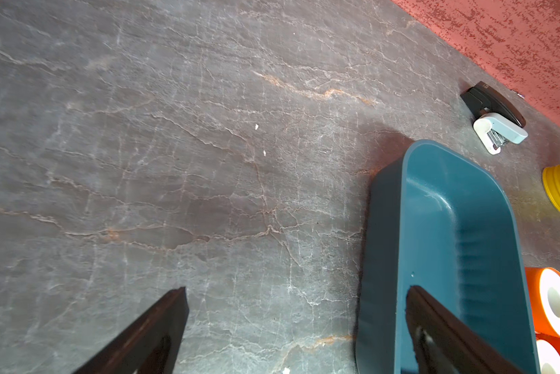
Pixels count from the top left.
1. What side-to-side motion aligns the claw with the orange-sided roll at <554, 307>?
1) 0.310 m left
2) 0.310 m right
2
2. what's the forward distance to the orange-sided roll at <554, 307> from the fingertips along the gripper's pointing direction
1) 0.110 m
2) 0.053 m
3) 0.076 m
1
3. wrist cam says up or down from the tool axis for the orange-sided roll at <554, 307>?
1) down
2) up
1
